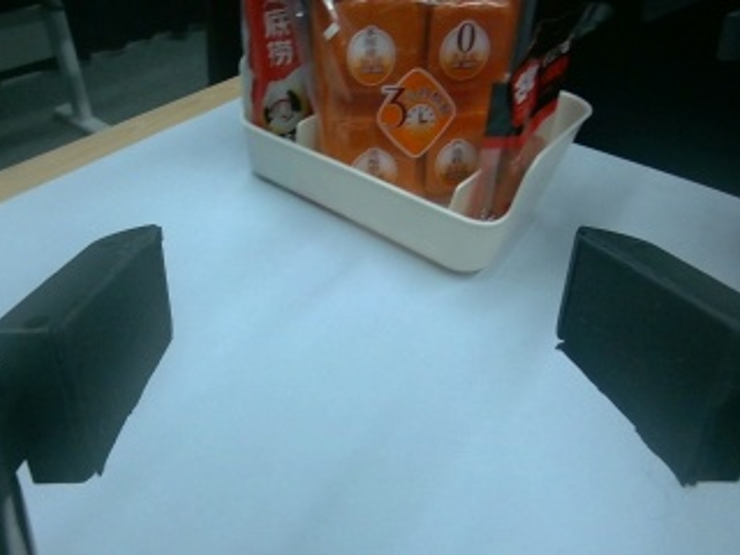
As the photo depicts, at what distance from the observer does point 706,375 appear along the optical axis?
7.5 centimetres

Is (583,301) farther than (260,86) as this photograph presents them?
No

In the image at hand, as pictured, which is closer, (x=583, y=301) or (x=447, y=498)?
(x=583, y=301)

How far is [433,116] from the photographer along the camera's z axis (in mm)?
369

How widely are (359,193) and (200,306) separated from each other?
0.13 meters

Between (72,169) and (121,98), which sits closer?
(72,169)

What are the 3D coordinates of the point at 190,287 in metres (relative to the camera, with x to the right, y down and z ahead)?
(-0.116, 0.007, 0.316)

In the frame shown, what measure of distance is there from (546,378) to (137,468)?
0.23 meters

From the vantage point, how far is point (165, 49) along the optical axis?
2282 mm

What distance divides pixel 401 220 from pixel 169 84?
2014 mm

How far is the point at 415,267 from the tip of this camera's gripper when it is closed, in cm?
25.2

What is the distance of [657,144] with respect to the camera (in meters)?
0.53

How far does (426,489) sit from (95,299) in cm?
20.6

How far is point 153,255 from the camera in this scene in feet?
0.29

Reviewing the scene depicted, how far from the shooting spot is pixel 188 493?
0.730ft

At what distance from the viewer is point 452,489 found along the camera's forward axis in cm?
24.2

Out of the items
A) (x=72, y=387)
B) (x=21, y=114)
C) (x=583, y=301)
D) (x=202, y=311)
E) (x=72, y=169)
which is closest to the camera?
(x=72, y=387)

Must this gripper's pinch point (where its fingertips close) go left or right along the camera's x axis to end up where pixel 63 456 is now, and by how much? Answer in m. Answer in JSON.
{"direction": "left", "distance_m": 0.040}

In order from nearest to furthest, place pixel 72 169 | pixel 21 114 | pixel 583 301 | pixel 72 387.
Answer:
1. pixel 72 387
2. pixel 583 301
3. pixel 72 169
4. pixel 21 114

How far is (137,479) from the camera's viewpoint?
22.3 cm

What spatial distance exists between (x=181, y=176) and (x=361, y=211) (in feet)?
0.53

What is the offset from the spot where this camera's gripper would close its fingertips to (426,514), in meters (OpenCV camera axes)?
(0.029, 0.113, 0.124)

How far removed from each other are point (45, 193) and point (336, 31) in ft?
0.83

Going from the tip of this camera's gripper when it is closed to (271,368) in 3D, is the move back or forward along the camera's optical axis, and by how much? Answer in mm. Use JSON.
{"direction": "forward", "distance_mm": 171}

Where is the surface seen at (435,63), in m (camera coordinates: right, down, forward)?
(0.045, -0.149, 0.352)

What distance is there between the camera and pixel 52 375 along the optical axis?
6.3 cm

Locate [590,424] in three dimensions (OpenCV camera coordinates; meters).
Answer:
(0.118, 0.079, 0.279)
